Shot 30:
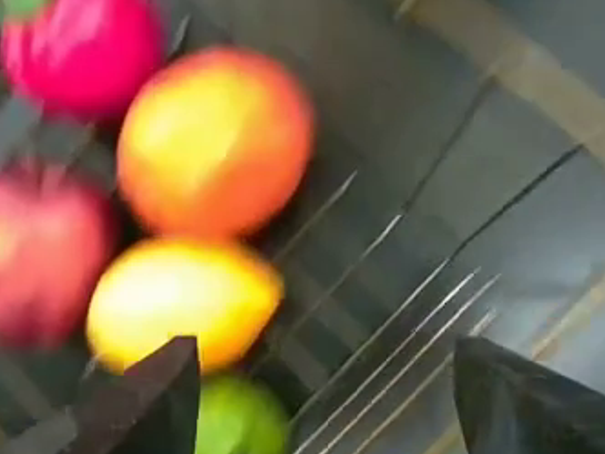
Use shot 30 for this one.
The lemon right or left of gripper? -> Left
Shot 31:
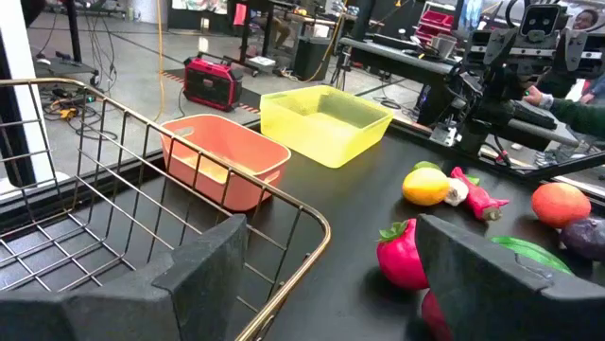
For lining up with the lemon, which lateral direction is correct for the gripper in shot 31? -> Right
